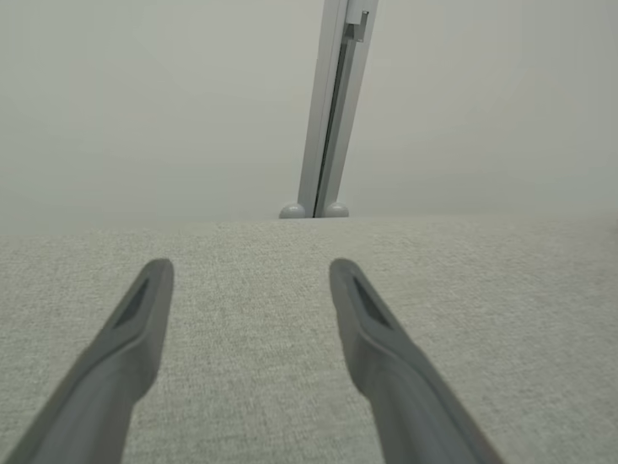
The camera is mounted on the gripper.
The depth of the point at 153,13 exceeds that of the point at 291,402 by 302mm.
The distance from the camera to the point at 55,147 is 492mm.
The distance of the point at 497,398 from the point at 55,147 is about 538mm.
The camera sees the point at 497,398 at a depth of 171mm.
